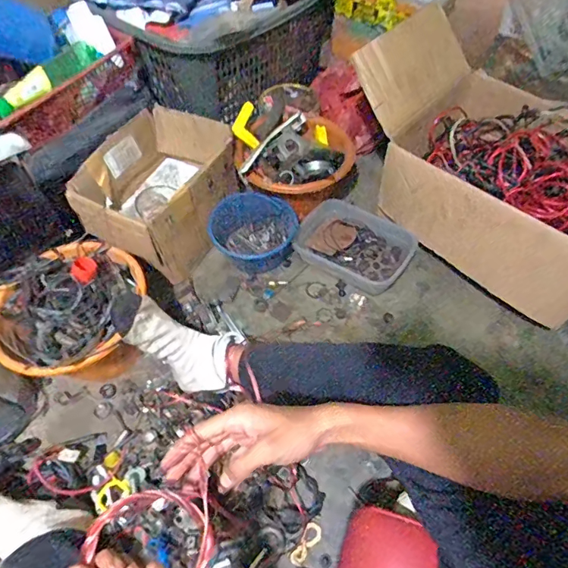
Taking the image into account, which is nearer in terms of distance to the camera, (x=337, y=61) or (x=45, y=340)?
(x=45, y=340)

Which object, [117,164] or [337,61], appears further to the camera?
[337,61]

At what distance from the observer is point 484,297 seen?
890mm

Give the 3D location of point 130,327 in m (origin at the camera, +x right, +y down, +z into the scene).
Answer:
(-0.238, 0.071, 0.696)

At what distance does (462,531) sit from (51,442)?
69.3cm

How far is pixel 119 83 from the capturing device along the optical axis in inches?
36.92

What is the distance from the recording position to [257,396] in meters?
0.676

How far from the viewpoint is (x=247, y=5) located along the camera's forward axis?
3.432 ft

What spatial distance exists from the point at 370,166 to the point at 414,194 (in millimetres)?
274

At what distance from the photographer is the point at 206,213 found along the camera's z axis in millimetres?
943

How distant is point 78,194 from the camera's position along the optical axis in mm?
849

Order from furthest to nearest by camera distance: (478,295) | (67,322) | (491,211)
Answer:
(478,295) > (491,211) > (67,322)

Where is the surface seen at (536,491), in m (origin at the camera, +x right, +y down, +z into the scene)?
(0.245, 0.201, 0.399)

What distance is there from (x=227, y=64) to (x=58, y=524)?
890 millimetres

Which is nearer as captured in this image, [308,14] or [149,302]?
[149,302]

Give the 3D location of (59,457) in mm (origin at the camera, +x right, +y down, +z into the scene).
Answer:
(-368, 289, 733)

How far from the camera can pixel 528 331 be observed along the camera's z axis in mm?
860

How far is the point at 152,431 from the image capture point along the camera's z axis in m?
0.777

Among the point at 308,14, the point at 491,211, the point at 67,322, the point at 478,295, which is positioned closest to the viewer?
the point at 67,322

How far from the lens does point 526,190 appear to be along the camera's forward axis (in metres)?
0.824

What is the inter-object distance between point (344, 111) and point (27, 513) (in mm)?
1066

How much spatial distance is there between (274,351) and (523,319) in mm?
543

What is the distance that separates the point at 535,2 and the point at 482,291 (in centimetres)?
124.8
